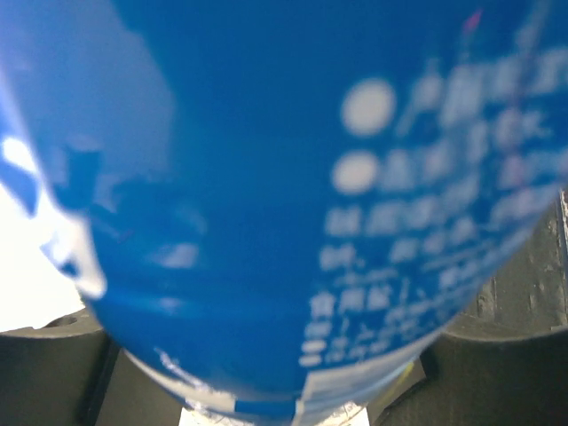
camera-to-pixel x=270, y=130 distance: 0.042 m.
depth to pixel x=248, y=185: 0.045 m.
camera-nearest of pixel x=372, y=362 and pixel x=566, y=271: Pixel x=372, y=362.
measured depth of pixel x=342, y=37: 0.038 m.
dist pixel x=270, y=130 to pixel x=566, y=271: 0.233 m.
